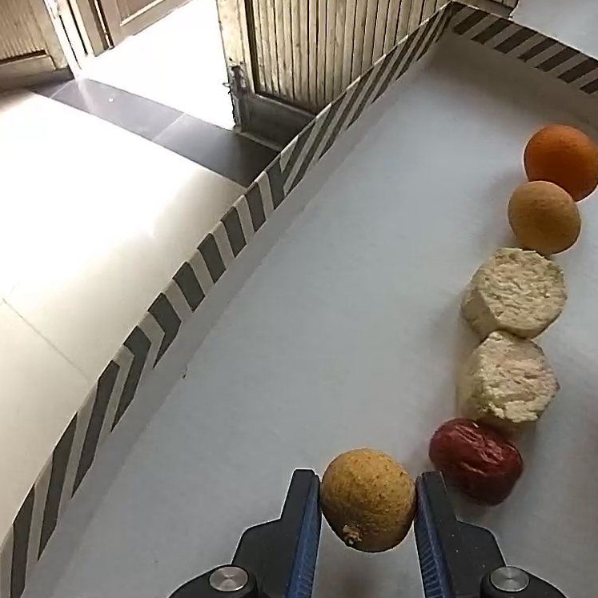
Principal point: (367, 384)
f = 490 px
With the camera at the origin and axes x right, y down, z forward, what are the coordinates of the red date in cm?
(3.1, 2.5, 13.1)
